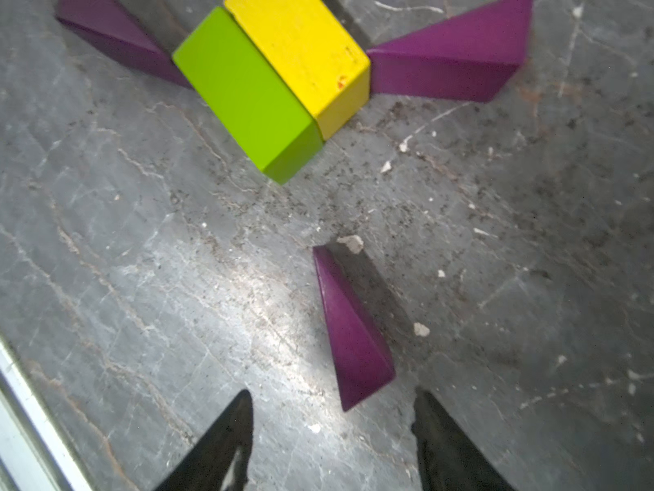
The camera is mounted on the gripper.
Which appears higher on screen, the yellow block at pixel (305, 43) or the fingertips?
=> The yellow block at pixel (305, 43)
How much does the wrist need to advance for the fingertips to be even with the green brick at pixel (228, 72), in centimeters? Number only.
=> 7
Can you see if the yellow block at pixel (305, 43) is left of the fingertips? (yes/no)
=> Yes
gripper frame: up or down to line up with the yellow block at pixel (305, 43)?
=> up
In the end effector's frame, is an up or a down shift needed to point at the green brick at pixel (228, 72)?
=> up
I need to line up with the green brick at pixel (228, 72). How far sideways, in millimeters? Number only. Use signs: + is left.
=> 46
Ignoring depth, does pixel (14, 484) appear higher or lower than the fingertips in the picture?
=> Lower
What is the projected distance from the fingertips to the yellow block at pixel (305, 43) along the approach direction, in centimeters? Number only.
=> 7
